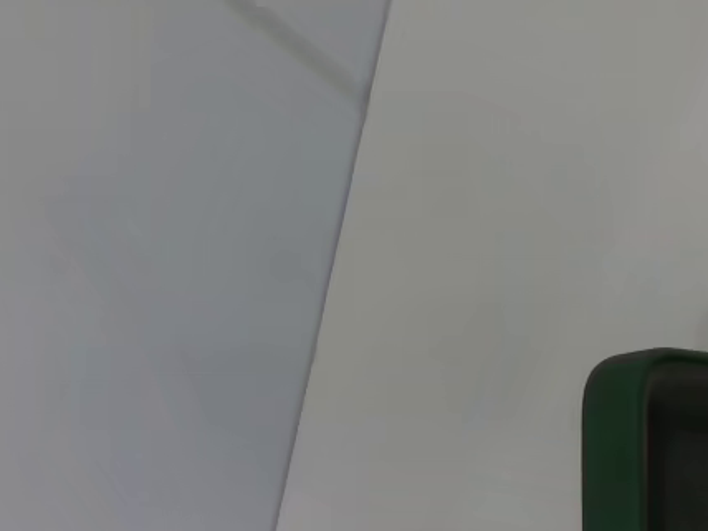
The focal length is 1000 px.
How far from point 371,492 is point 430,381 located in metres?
0.05

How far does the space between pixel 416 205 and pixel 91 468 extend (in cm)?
19.3

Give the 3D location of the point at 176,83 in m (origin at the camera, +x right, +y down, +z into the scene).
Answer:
(-0.077, -0.079, 0.443)

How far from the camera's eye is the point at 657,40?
418 millimetres

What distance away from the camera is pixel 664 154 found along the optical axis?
39.0 cm

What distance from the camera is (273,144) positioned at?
48.2 centimetres

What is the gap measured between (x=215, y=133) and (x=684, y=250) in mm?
210

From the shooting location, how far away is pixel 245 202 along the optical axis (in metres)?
0.46

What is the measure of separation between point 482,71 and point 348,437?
0.612 feet

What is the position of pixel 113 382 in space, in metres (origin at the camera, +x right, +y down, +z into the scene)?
(-0.095, 0.046, 0.396)

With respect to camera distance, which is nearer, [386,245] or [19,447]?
[19,447]

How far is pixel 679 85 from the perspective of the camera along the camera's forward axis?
40.0 centimetres

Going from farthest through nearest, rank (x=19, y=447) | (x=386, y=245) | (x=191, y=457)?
(x=386, y=245), (x=191, y=457), (x=19, y=447)

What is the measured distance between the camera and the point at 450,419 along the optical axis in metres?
0.41

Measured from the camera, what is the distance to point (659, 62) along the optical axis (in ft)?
1.35

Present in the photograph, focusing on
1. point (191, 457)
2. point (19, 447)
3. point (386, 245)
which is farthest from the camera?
point (386, 245)

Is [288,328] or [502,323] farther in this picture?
[288,328]

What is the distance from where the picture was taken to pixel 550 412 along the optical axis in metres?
0.38

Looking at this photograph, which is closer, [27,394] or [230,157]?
[27,394]

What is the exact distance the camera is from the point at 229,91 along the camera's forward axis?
1.527ft

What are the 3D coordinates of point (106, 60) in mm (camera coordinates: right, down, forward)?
(-101, -84, 417)

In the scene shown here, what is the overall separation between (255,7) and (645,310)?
23.9 cm

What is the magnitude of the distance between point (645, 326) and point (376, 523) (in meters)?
0.14
